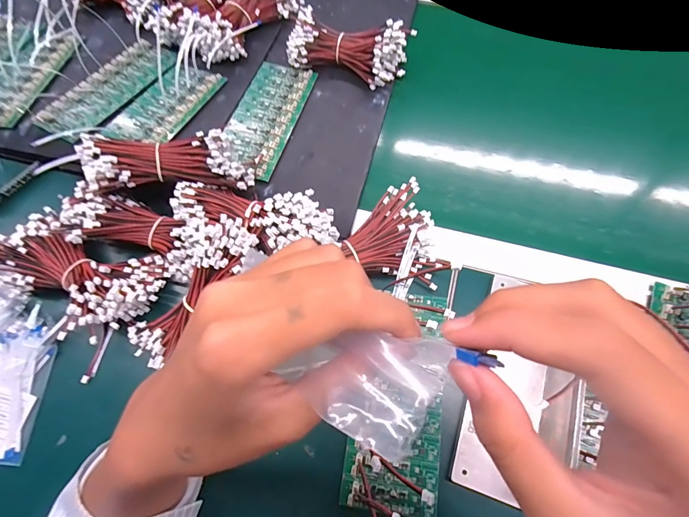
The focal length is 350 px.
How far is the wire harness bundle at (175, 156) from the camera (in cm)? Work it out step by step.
Endpoints: (81, 168), (249, 165)
True size ≈ 17.9 cm
Size in pixels = sqrt((249 - 81)^2 + (168 - 165)^2) = 168 px
Distance from the camera = focal length * true size / size in pixels = 350 * 17.9 / 168 = 37.3 cm
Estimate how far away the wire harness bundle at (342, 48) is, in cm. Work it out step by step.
Endpoints: (293, 27), (406, 61)
True size ≈ 16.6 cm
Size in pixels = sqrt((406 - 293)^2 + (61 - 27)^2) = 118 px
Distance from the camera = focal length * true size / size in pixels = 350 * 16.6 / 118 = 49.2 cm
